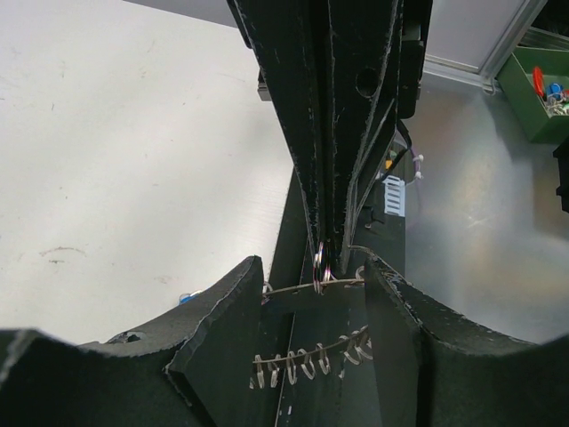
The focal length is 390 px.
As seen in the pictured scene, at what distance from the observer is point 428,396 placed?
0.062m

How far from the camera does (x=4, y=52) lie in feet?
1.970

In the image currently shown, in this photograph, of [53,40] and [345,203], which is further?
[53,40]

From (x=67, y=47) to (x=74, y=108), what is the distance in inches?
5.29

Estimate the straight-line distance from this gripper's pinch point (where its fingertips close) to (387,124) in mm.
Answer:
75

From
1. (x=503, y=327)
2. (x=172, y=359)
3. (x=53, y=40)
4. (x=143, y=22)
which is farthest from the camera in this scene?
(x=143, y=22)

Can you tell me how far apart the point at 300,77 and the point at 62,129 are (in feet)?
1.672

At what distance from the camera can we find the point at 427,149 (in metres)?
0.601

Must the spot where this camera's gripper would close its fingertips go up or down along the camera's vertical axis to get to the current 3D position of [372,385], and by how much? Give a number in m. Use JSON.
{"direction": "down", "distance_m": 0.162}

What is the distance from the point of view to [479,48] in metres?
0.687

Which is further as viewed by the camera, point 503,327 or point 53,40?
point 53,40

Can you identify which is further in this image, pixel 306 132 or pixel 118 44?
pixel 118 44

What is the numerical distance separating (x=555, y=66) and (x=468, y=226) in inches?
18.79

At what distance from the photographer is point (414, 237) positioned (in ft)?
1.669

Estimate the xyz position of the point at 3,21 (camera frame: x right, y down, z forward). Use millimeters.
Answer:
(-435, -297, 638)

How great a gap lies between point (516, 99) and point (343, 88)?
2.282ft

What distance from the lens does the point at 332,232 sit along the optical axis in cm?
15.0

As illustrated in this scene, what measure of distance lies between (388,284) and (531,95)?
693mm

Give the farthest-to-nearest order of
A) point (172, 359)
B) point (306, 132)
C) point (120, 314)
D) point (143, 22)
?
point (143, 22) > point (120, 314) > point (306, 132) > point (172, 359)

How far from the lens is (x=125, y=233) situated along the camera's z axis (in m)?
0.464

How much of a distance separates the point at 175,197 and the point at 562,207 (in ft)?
1.887

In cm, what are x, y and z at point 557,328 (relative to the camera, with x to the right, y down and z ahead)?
(34.9, 14.7, 45.6)

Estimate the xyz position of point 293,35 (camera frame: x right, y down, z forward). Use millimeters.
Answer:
(3, -56, 121)

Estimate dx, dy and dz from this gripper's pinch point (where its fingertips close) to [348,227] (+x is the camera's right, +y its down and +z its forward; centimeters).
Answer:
(1.3, -1.5, 0.2)

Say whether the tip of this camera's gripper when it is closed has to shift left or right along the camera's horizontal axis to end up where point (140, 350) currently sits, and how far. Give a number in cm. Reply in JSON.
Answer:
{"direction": "left", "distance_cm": 3.5}

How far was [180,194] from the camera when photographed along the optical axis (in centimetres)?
50.1

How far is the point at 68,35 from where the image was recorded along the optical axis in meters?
0.640
